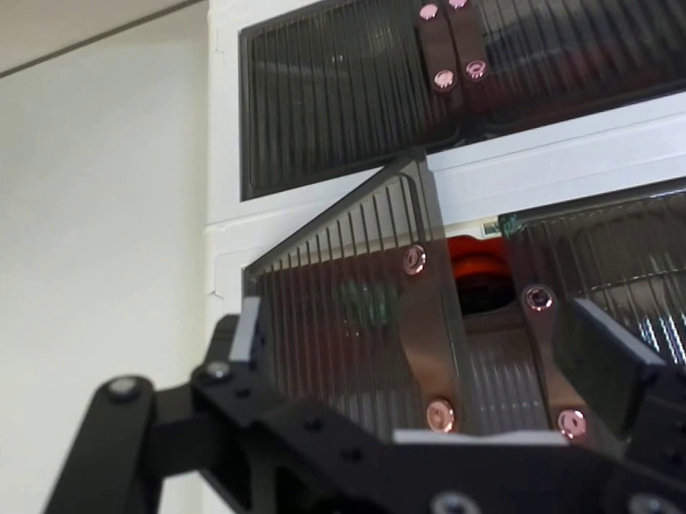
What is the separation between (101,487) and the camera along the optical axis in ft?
0.266

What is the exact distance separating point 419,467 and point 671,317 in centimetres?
30.1

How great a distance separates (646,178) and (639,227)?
0.105ft

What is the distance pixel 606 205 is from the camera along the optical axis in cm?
35.3

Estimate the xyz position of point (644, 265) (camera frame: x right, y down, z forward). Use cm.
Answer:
(18.6, 0.5, 33.6)

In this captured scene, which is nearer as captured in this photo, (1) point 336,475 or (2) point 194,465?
(1) point 336,475

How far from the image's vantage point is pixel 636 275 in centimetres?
33.6

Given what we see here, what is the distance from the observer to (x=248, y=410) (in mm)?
102

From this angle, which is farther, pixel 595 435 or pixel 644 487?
pixel 595 435

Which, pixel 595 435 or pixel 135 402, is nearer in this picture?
pixel 135 402

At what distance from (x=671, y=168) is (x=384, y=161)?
194mm

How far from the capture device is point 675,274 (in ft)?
1.080

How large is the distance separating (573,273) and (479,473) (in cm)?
28.6

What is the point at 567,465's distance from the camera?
0.094 metres

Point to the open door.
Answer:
[346,335]

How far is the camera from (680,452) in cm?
8.9

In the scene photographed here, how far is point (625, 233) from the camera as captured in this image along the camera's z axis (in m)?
0.345

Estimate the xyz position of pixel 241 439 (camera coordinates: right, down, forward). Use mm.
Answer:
(-20, 35, 100)
